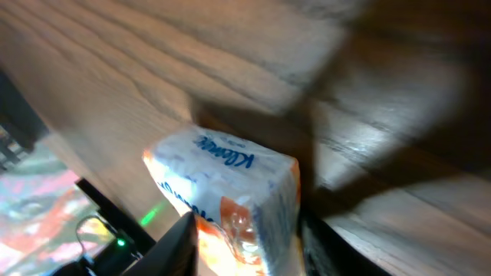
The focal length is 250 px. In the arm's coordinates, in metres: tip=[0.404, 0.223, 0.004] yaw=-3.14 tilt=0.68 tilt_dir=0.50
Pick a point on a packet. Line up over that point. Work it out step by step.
Packet: at (224, 179)
Going straight down, the gripper lands at: (242, 228)
Error right in the image ≈ -0.007 m
Error up in the image ≈ 0.027 m
Image right, in the arm's axes = (cos(yaw), sin(yaw)) = (cos(-3.14), sin(-3.14)) = (-1.000, -0.002)
Image up, in the arm's axes = (-sin(yaw), cos(yaw)) = (0.002, -1.000)
Move = error right × image right + error up × image up = -0.007 × (-1.000, -0.002) + 0.027 × (0.002, -1.000) = (0.007, -0.027) m
Target = tip + move = (0.404, 0.223) + (0.007, -0.027) = (0.411, 0.196) m
Length of the move = √(0.007² + (-0.027)²) = 0.028 m
Lined up before the move (within 0.02 m)? 0.028 ≥ 0.02, so no
